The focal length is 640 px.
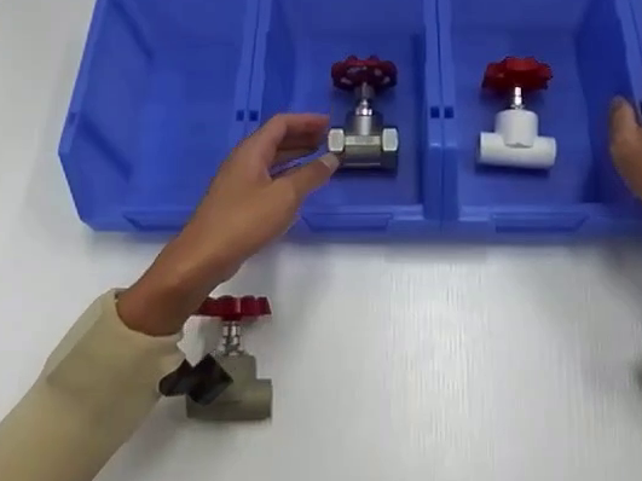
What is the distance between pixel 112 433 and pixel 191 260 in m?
0.12

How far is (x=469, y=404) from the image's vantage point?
1.678 ft

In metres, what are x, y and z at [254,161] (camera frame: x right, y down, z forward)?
(-0.044, -0.052, 0.421)

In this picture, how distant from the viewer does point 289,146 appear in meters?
0.49

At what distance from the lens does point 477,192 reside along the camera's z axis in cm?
57.3

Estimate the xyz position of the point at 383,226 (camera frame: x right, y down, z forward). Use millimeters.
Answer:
(51, -12, 532)

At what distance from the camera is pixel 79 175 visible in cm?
53.2

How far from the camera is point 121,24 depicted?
586 mm

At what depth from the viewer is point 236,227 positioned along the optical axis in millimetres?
393

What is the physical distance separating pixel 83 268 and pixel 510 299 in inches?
14.87

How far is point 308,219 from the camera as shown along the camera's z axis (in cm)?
54.1

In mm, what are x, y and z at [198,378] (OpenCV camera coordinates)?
(-81, 89, 435)

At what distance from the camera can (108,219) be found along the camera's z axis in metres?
0.55

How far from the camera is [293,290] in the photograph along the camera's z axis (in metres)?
0.56
